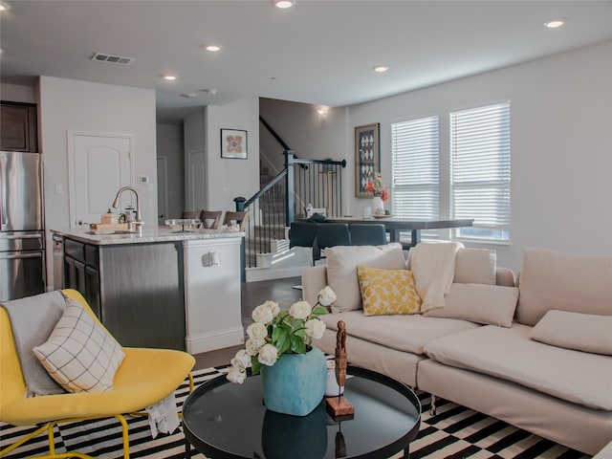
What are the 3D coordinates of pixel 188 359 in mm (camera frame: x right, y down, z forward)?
(-554, 613, 2238)

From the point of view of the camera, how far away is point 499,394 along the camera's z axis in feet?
7.20

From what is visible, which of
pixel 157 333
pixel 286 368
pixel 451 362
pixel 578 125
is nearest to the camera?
pixel 286 368

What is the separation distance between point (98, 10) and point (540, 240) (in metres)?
4.84

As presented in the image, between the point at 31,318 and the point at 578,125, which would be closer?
the point at 31,318

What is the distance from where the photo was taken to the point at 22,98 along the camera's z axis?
6.05 metres

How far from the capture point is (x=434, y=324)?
2.88 meters

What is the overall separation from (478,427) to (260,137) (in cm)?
745

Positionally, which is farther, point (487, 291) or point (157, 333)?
point (157, 333)

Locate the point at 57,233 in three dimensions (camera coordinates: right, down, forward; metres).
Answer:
(-2.36, 0.04, 4.51)

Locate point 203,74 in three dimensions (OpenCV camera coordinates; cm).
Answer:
(-119, -180, 548)

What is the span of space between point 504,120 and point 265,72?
2853mm

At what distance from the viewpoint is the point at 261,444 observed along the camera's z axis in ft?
4.91

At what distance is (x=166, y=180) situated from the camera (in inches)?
360

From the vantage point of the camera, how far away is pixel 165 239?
3418mm

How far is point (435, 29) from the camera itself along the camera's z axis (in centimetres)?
413

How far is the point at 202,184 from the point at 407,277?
558 centimetres

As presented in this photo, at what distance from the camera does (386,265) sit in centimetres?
343

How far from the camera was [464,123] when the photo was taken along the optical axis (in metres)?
6.02

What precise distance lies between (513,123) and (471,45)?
1.27m

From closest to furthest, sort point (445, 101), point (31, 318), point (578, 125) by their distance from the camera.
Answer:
point (31, 318) → point (578, 125) → point (445, 101)

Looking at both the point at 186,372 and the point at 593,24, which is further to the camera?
the point at 593,24

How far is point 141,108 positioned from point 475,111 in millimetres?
4332
